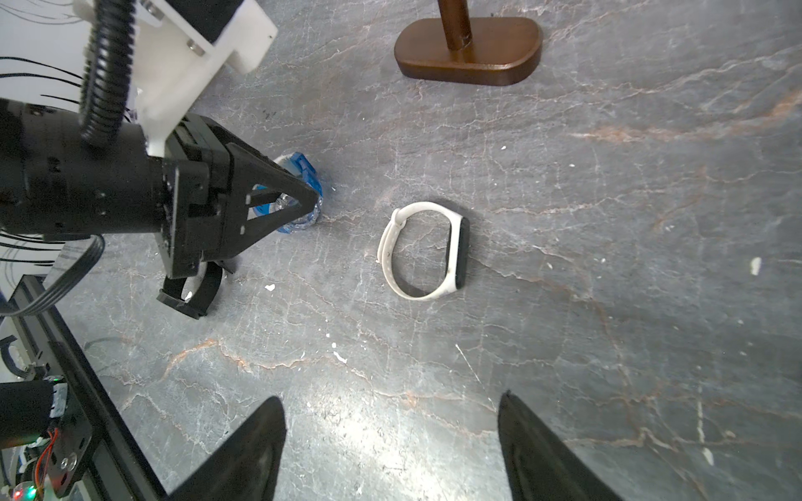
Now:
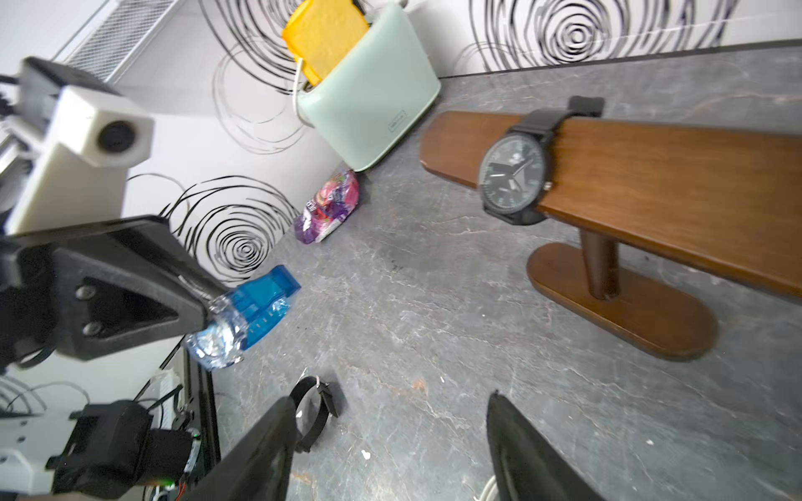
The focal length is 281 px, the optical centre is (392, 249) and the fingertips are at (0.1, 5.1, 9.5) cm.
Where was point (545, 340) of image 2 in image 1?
[419, 113]
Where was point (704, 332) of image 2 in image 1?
[534, 39]
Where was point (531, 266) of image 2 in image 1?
[397, 51]
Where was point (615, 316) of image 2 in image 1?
[469, 58]
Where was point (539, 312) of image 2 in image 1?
[411, 94]
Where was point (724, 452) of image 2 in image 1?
[550, 129]
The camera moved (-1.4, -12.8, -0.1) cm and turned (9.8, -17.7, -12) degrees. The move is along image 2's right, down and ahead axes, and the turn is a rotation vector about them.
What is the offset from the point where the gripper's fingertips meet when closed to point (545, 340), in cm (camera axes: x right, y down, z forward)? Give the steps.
In image 1: (419, 113)
Lens distortion: small, but non-square pixels can throw off triangulation
Depth by eye ≈ 24.2 cm
Right of the camera ≈ 13.2 cm
Down from the camera ≈ 7.4 cm
From the fingertips = (right, down, depth) − fingertips = (13.2, 7.4, 24.2) − (0.1, 5.1, 9.5) = (13.1, 2.3, 14.7) cm
Would closing now pinch that exact spot? no
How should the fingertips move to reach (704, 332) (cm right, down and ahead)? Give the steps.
In image 1: (534, 39)
Lens distortion: small, but non-square pixels can throw off triangulation
Depth by eye ≈ 17.9 cm
Right of the camera ≈ 19.9 cm
Down from the camera ≈ 5.0 cm
From the fingertips = (right, down, depth) − fingertips = (19.9, 5.0, 17.9) − (0.1, 5.1, 9.5) = (19.8, -0.1, 8.4) cm
Would closing now pinch that exact spot? no
